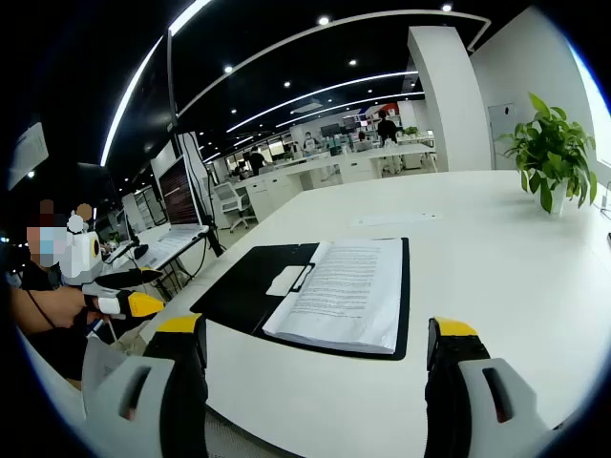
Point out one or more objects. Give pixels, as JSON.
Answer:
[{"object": "potted plant", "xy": [549, 154]}]

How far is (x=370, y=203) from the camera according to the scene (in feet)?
2.453

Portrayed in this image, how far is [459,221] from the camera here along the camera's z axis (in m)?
0.444

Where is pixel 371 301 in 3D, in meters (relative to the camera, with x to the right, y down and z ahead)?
(0.095, 0.111, 0.304)

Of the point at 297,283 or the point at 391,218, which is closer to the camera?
the point at 297,283

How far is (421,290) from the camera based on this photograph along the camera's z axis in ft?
0.986

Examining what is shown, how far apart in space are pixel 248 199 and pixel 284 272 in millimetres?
2939

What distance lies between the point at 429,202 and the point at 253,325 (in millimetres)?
642

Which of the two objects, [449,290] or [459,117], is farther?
[459,117]

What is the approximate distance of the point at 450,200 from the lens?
22.79 inches

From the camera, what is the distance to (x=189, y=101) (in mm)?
2566

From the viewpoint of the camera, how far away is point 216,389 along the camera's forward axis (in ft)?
0.696

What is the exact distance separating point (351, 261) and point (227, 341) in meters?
0.301

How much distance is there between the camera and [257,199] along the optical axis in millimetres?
2863

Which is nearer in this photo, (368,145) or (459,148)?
(459,148)

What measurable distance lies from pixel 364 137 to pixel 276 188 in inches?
109.30

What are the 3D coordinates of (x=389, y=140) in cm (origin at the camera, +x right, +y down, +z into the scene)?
(122.5, -150.1, 285.4)

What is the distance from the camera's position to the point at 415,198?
67.3 cm
